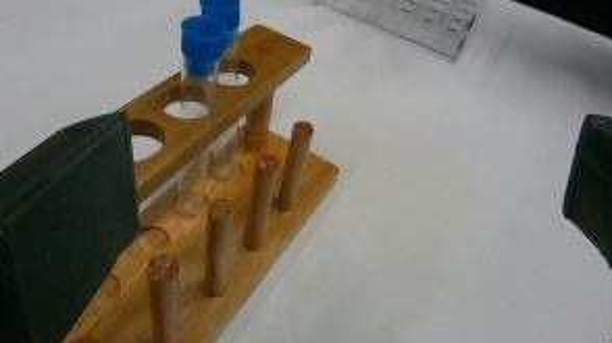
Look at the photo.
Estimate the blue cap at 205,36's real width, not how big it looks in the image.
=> approximately 0.016 metres
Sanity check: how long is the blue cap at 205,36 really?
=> approximately 0.022 metres
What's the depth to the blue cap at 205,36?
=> approximately 0.171 metres
